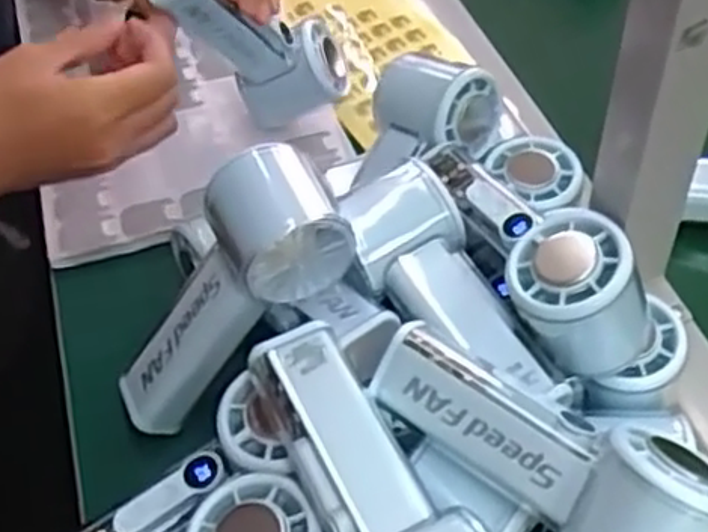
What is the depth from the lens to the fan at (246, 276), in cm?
46.0
